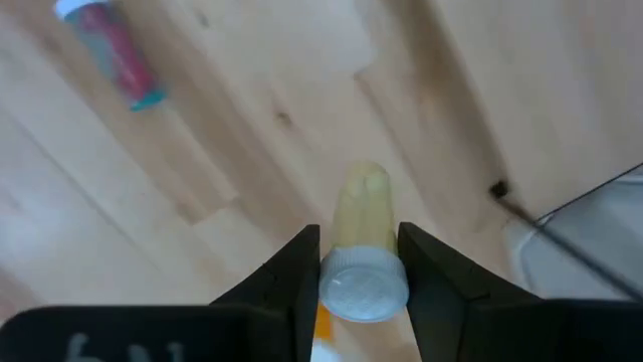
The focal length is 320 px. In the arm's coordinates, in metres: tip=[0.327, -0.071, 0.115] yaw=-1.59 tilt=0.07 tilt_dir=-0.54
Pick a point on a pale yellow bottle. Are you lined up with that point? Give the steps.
Pale yellow bottle: at (363, 283)
Going straight down, the gripper lands at: (356, 237)
Offset right in the picture ≈ -0.002 m
Offset up in the picture ≈ 0.000 m
Picture right, in the arm's axes = (cos(yaw), sin(yaw)) = (cos(-1.59), sin(-1.59)) = (-0.019, -1.000)
Picture up, in the arm's axes = (-sin(yaw), cos(yaw)) = (1.000, -0.019)
Move = offset right × picture right + offset up × picture up = -0.002 × (-0.019, -1.000) + 0.000 × (1.000, -0.019) = (0.000, 0.002) m
Goal = tip + move = (0.327, -0.071) + (0.000, 0.002) = (0.327, -0.069) m
Length of the move = √(0.000² + 0.002²) = 0.002 m
Lined up (within 0.02 m)? 0.002 < 0.02, so yes
